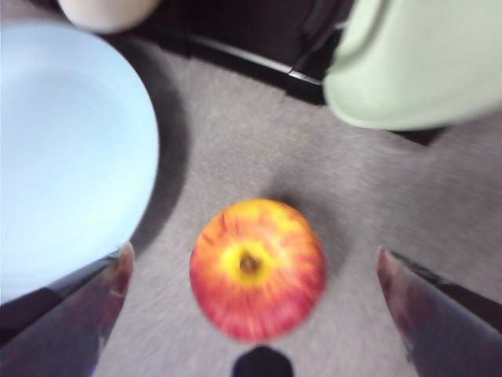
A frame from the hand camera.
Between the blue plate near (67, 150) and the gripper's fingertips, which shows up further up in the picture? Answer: The blue plate near (67, 150).
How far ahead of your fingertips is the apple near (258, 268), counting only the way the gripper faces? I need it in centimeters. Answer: About 2.6 centimeters.
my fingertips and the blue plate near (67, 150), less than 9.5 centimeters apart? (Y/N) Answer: N.
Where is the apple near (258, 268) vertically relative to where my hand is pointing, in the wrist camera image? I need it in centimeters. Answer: Down by 2.3 centimeters.
